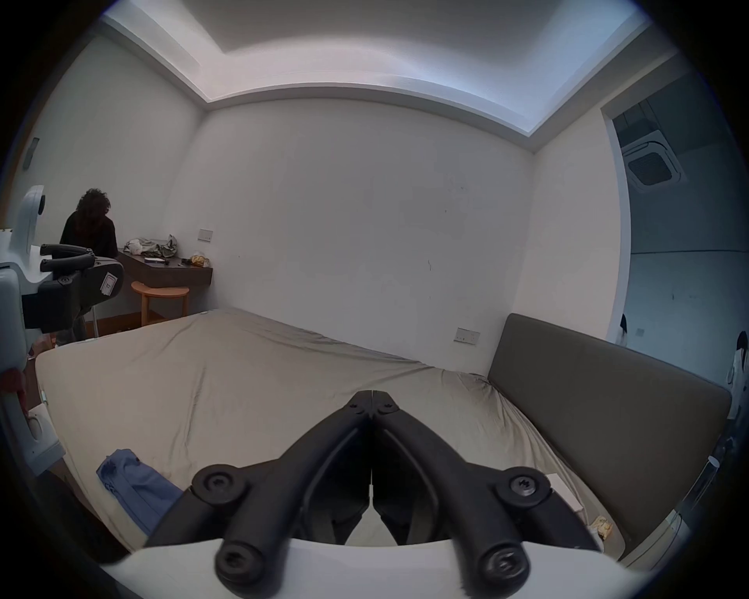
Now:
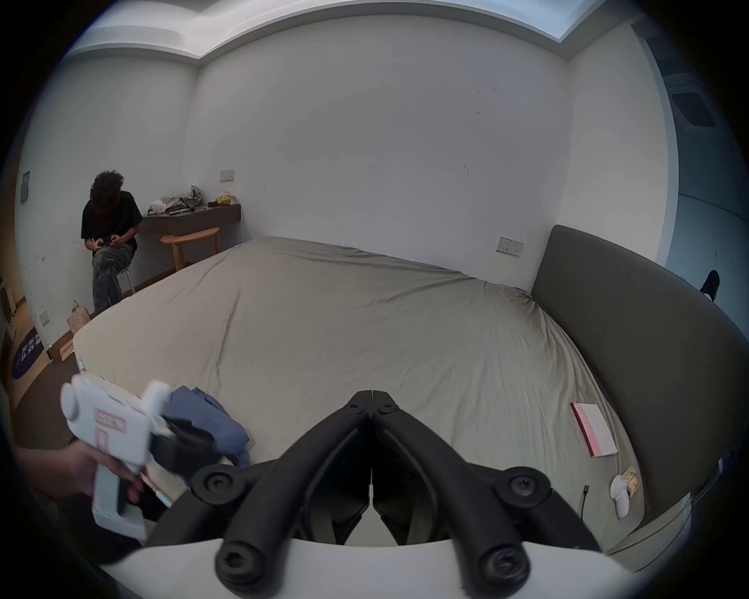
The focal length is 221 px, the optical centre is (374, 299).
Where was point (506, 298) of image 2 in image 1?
[463, 386]
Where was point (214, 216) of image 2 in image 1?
[186, 275]
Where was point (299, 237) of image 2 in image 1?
[265, 314]
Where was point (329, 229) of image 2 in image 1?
[295, 311]
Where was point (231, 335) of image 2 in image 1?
[198, 414]
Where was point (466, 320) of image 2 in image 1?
[424, 411]
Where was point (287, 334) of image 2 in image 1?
[254, 421]
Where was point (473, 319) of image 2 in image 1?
[432, 410]
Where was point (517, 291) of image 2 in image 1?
[474, 377]
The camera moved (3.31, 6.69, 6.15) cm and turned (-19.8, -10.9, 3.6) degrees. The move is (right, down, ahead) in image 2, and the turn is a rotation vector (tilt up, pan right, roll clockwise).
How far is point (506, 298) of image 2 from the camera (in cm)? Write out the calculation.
Match in image 1: (463, 386)
Lens distortion: too large to triangulate
Depth ≈ 111.7 cm
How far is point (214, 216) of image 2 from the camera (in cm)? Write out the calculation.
Match in image 1: (186, 275)
Lens distortion: too large to triangulate
Depth ≈ 125.8 cm
